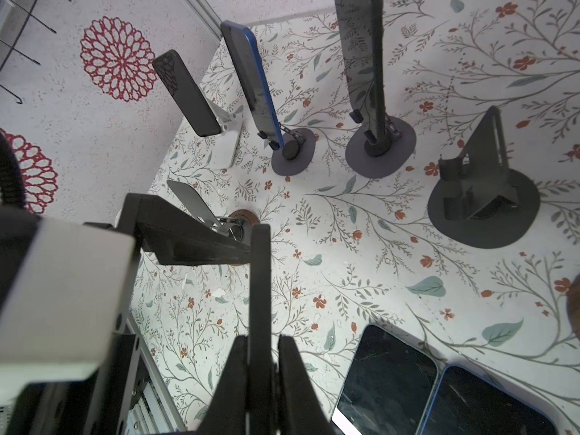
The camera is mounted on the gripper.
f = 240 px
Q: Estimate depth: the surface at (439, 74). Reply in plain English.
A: From the viewpoint of this photo, the surface at (439, 74) is 0.329 metres away.
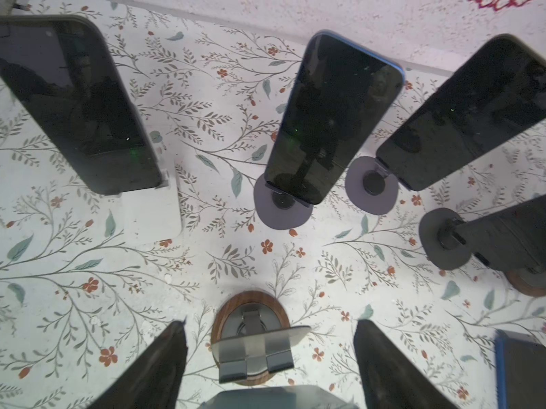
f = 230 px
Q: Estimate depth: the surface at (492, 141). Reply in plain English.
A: From the viewpoint of this photo, the surface at (492, 141) is 0.202 metres away.
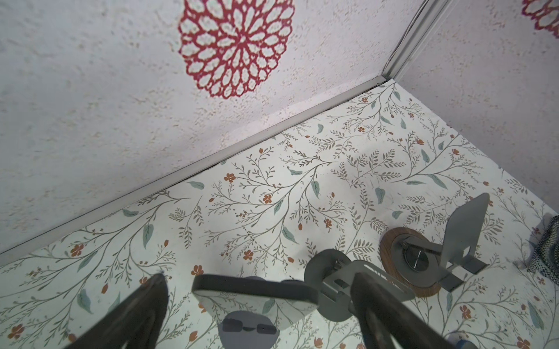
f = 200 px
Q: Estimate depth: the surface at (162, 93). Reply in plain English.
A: From the viewpoint of this photo, the surface at (162, 93) is 0.240 metres away.
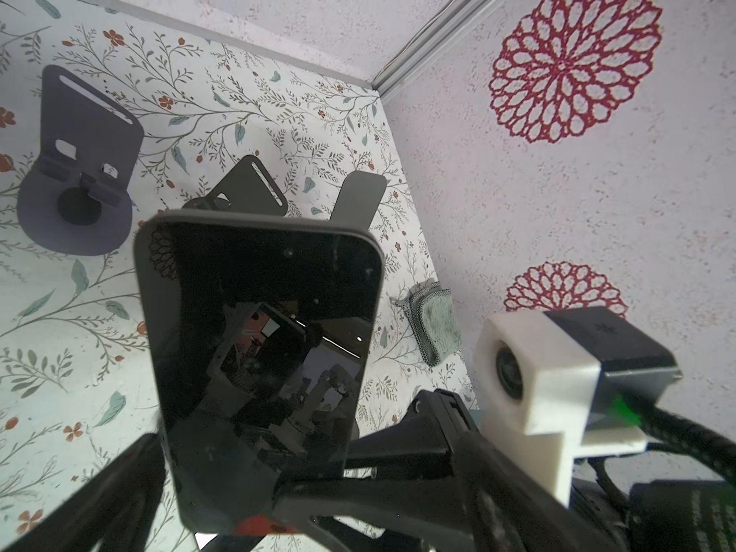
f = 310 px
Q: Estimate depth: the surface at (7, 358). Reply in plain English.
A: From the viewpoint of this photo, the surface at (7, 358) is 0.183 metres away.
